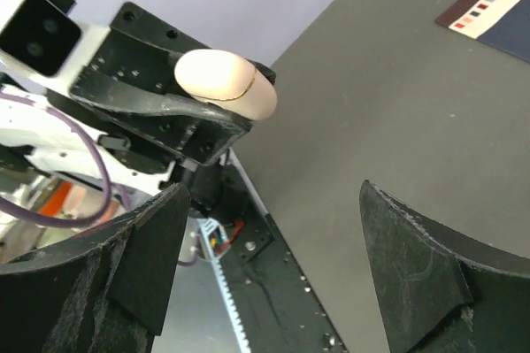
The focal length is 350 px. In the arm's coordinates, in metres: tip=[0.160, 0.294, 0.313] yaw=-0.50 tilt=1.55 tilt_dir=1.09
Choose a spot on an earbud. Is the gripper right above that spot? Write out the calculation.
Earbud: at (215, 76)
Where the gripper would land: (448, 319)
Offset right in the picture ~ -0.010 m
Offset up in the picture ~ 0.048 m
Picture right, in the arm's axes = (cos(yaw), sin(yaw)) = (cos(-0.50), sin(-0.50)) = (0.878, -0.479)
Picture up, in the arm's axes = (-sin(yaw), cos(yaw)) = (0.479, 0.878)
Move = offset right * picture right + offset up * picture up = -0.010 * (0.878, -0.479) + 0.048 * (0.479, 0.878) = (0.014, 0.047) m
New position = tip + move = (0.160, 0.294) + (0.014, 0.047) = (0.174, 0.341) m
Distance to move = sqrt(0.014**2 + 0.047**2) = 0.049 m
Lined up (within 0.02 m)? 0.049 >= 0.02, so no
